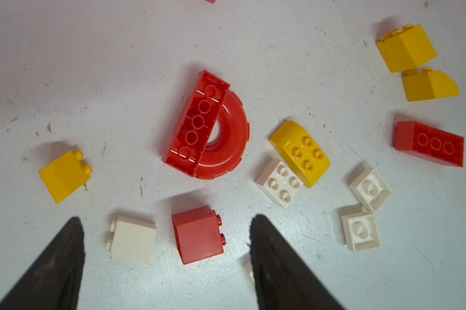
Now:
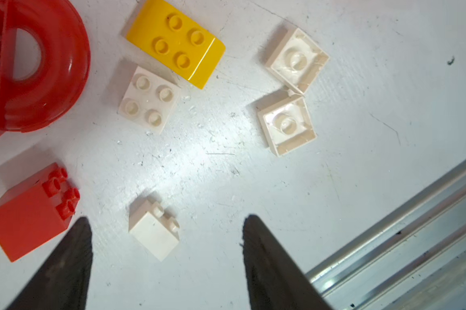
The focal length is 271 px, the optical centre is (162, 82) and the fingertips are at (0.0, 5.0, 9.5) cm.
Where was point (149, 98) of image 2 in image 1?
[284, 182]
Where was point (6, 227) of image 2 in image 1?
[188, 237]
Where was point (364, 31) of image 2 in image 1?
[412, 183]
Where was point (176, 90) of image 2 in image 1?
[300, 183]
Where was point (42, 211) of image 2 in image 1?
[213, 234]
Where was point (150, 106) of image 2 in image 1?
[283, 187]
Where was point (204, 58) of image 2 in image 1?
[319, 169]
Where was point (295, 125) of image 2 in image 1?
[366, 233]
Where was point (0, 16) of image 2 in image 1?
[216, 108]
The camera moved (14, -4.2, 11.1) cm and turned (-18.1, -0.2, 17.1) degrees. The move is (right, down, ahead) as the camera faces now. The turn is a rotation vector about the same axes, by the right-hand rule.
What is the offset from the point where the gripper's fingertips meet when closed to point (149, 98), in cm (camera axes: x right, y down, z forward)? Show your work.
In image 1: (284, 182)
Lens distortion: small
With the camera's turn undone = (284, 182) rotated by (18.1, 0.2, -17.1) degrees = (291, 56)
Shift in x = 291 - 149 = 142 px
Pixels from centre = 291 - 162 = 129 px
Depth = (focal length * move right - pixels from centre * move ahead) / shift = (271 * 14 - 129 * 11.1) / 142 = (3794 - 1431.9) / 142 = 2362.1 / 142 = 16.6 cm
Right of the camera = (x - centre x) * depth / focal length = (149 - 162) * 16.6 / 271 = -0.8 cm
Down from the camera = (y - centre y) * depth / focal length = (98 - 82) * 16.6 / 271 = 1.0 cm
From the fingertips = (right, down, depth) - fingertips = (-0.8, 1.0, 16.6) - (0.0, 5.0, 9.5) = (-0.8, -4.0, 7.1) cm
Between the fingers? no
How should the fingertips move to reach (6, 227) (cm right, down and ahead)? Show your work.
In image 1: (188, 237)
Lens distortion: small
With the camera's turn undone = (188, 237) rotated by (18.1, 0.2, -17.1) degrees = (214, 127)
Shift in x = 214 - 6 = 208 px
Pixels from centre = 214 - 162 = 52 px
Depth = (focal length * move right - pixels from centre * move ahead) / shift = (271 * 14 - 52 * 11.1) / 208 = (3794 - 577.2) / 208 = 3216.8 / 208 = 15.5 cm
Right of the camera ~ -9.0 cm
Down from the camera ~ 7.9 cm
From the fingertips = (right, down, depth) - fingertips = (-9.0, 7.9, 15.5) - (0.0, 5.0, 9.5) = (-9.0, 2.9, 6.0) cm
Between the fingers? no
